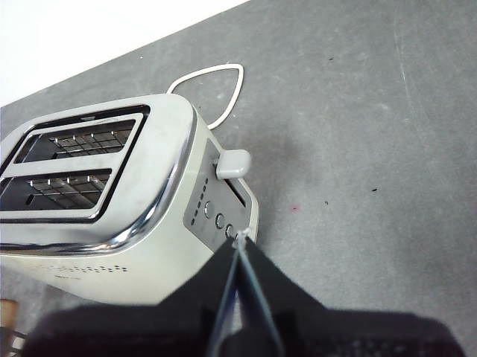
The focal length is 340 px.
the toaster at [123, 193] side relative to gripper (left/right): left
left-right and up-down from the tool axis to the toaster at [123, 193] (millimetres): 88 to the left and 28 down
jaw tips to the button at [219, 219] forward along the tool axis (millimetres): 146
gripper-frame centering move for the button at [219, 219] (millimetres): 22 to the left and 69 down
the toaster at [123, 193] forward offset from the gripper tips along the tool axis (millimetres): 110
